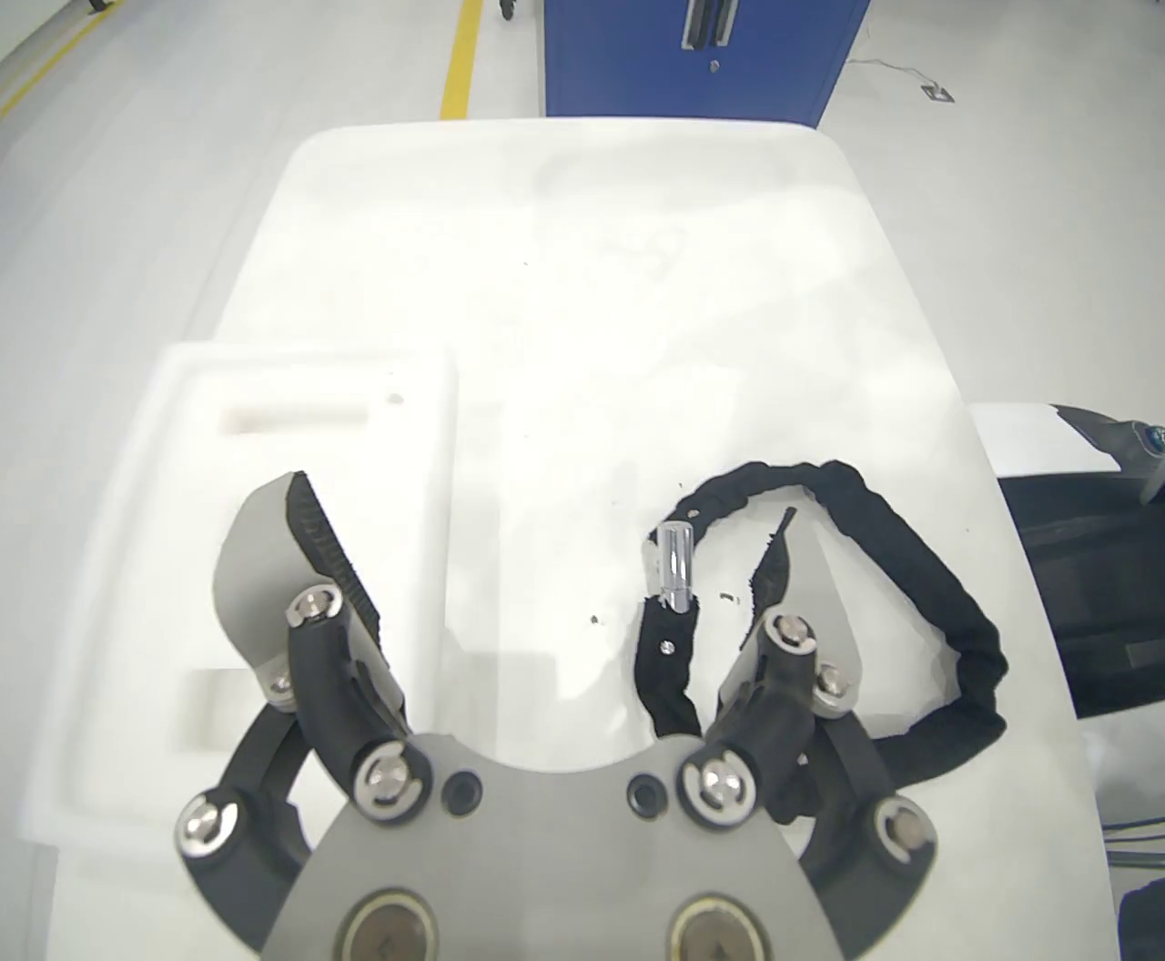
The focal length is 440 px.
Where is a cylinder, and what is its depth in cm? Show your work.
Pixel: (675, 566)
Endpoints: (674, 520), (674, 611)
Size in the image = 611 - 520 = 91 px
Physical size: about 5.0 cm
Distance from the camera = focal length * physical size / size in the image = 440 * 5.0 / 91 = 24.2 cm
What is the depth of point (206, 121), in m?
1.526
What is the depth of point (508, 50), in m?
1.678
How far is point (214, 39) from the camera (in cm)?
184.3
